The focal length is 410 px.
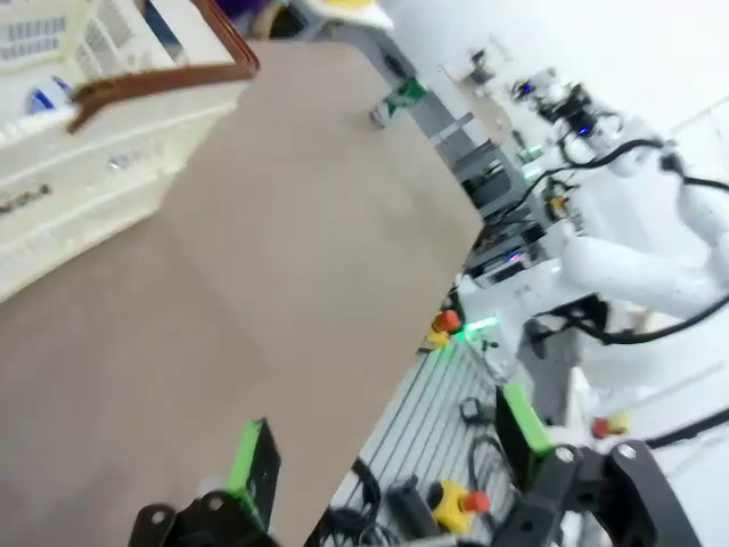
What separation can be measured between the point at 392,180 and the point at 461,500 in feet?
1.937

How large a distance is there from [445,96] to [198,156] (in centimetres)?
338.5

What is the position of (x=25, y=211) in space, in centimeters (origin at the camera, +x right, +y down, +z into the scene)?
(-20.6, -5.0, 17.9)

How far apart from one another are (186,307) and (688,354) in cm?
293.5

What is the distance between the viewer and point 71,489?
0.228 meters

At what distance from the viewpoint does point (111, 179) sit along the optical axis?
0.242m

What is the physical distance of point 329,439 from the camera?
43.3 cm

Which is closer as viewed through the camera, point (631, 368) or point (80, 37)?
point (80, 37)

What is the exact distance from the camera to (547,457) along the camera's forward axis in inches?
3.55

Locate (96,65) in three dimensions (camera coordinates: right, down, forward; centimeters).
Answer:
(-29.2, -24.3, 31.7)

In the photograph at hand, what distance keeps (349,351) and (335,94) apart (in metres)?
0.506

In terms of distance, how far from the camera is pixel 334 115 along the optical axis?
687 millimetres

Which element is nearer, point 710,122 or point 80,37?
point 80,37

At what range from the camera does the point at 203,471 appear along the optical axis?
0.319m

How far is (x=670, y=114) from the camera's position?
7.975 ft

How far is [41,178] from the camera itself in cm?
16.8

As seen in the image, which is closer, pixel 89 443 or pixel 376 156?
pixel 89 443

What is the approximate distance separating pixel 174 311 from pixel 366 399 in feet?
0.832

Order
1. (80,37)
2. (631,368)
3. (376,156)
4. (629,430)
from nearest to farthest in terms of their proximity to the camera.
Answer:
(80,37) < (376,156) < (629,430) < (631,368)

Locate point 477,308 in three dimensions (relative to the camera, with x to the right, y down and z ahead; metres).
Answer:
(0.248, 0.031, 0.945)

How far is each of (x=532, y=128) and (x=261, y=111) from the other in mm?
2737

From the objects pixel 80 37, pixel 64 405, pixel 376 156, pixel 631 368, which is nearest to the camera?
pixel 64 405

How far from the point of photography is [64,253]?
10.73 inches
